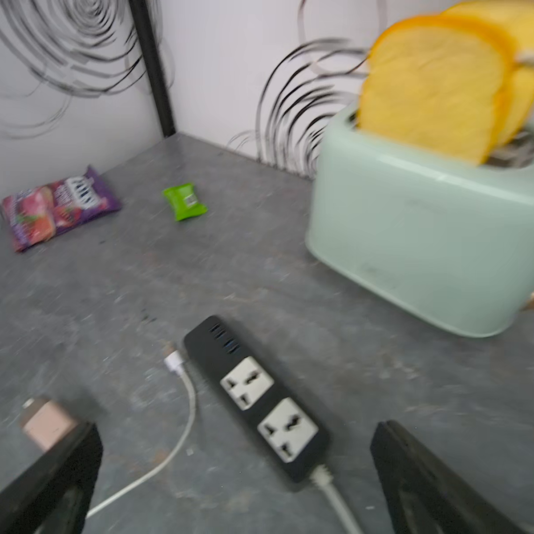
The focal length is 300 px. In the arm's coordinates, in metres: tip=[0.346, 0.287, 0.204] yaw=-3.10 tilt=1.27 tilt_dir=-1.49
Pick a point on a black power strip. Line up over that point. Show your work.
Black power strip: at (285, 427)
Spot straight below the gripper: (269, 531)
Error right in the picture ≈ 0.018 m
Error up in the picture ≈ 0.057 m
Picture right, in the arm's axes = (cos(yaw), sin(yaw)) = (cos(-3.10), sin(-3.10)) = (-0.999, -0.042)
Picture up, in the arm's axes = (-sin(yaw), cos(yaw)) = (0.042, -0.999)
Move = error right * picture right + error up * picture up = 0.018 * (-0.999, -0.042) + 0.057 * (0.042, -0.999) = (-0.016, -0.058) m
Target = tip + move = (0.346, 0.287) + (-0.016, -0.058) = (0.330, 0.229) m
Length of the move = sqrt((-0.016)^2 + (-0.058)^2) = 0.060 m
Already lined up (within 0.02 m)? 0.060 >= 0.02, so no
